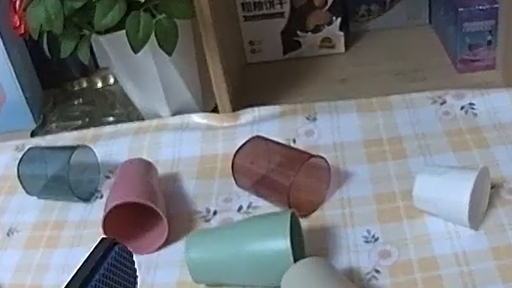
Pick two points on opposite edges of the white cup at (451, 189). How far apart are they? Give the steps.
Physical span ≈ 5.5 cm
Opposite edges: (450, 221), (452, 167)
Apparent span = √((452 − 450)² + (221 − 167)²) = 54 px
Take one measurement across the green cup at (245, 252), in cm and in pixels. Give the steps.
Physical span ≈ 6.3 cm
Opposite edges: (239, 221), (252, 287)
Apparent span = √((252 − 239)² + (287 − 221)²) = 67 px
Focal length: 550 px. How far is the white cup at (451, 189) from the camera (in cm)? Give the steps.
Depth = focal length × physical span ÷ apparent span = 550 × 5.5 ÷ 54 = 56.0 cm
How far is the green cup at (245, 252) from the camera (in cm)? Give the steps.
Depth = focal length × physical span ÷ apparent span = 550 × 6.3 ÷ 67 = 51.7 cm
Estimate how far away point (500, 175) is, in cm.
61.5
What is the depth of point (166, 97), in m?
0.74
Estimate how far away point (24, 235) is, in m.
0.58
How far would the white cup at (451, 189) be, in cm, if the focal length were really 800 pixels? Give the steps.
Depth = focal length × physical span ÷ apparent span = 800 × 5.5 ÷ 54 = 81.5 cm
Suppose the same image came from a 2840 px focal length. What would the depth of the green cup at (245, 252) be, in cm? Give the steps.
Depth = focal length × physical span ÷ apparent span = 2840 × 6.3 ÷ 67 = 267.0 cm
